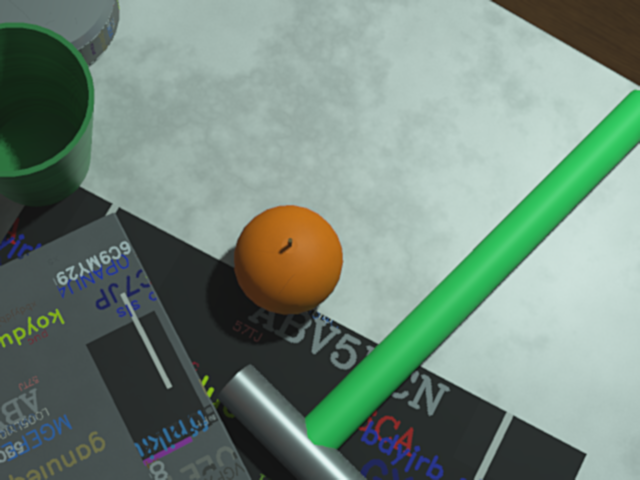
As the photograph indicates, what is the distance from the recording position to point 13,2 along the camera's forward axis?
750mm

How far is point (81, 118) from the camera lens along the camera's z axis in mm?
739

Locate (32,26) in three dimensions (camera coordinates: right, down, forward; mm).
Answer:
(-155, -115, 686)

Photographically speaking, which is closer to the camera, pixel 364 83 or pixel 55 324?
pixel 55 324

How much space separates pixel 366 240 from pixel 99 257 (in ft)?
0.516

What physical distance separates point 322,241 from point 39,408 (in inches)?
7.06

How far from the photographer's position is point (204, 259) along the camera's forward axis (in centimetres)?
74.7

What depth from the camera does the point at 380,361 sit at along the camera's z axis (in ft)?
2.326

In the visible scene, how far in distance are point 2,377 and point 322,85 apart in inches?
10.23

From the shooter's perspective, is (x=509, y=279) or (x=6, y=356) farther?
(x=509, y=279)

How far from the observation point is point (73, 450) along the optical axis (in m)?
0.686

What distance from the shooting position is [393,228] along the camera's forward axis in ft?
2.487

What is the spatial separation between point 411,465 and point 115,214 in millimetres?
221

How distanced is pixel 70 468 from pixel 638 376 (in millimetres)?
328

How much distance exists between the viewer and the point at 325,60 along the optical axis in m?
0.787

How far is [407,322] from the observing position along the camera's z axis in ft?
2.360

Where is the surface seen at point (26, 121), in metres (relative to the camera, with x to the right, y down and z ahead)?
(-0.176, -0.071, 0.762)

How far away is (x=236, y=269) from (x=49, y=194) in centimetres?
11.7

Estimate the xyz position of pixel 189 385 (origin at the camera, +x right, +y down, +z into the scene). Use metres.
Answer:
(-0.072, 0.080, 0.699)

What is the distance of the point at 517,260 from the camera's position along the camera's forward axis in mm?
735
